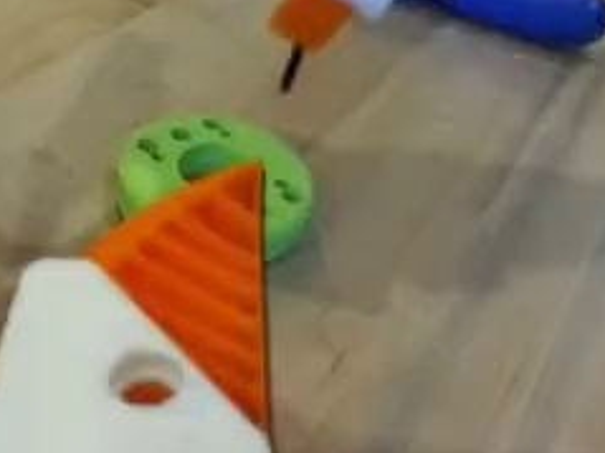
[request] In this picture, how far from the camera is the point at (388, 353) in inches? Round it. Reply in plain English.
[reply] As far as I can tell, the point at (388, 353) is 15 in from the camera.
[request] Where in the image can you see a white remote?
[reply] This image doesn't seem to have a white remote in it.
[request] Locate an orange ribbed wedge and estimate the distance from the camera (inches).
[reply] (198, 289), 5 in
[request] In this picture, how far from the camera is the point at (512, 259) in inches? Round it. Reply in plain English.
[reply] The distance from the camera to the point at (512, 259) is 18 in.
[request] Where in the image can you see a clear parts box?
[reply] I'd need a view that shows the clear parts box, and this one doesn't.
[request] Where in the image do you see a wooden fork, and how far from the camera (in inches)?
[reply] I'd need a view that shows the wooden fork, and this one doesn't.
